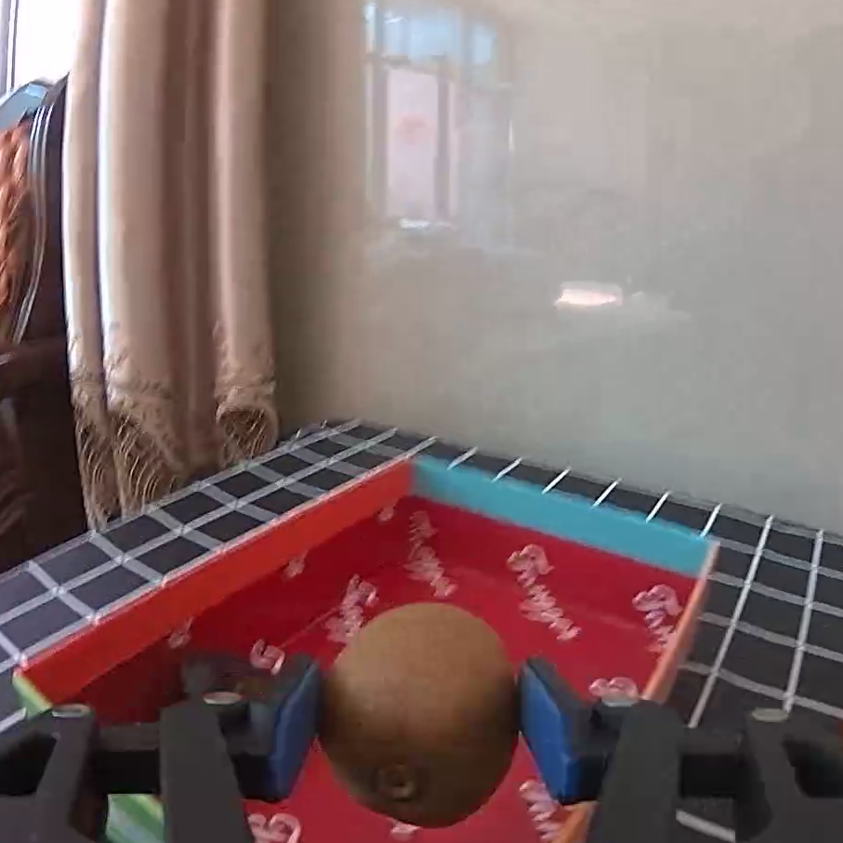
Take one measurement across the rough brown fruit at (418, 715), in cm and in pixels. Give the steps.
True span ≈ 4.3 cm
Edge pixels: (410, 823), (428, 603)
Span in pixels = sqrt((428 - 410)^2 + (823 - 603)^2) = 221 px
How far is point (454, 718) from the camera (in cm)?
11.9
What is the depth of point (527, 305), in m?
0.52
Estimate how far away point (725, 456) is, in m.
0.47
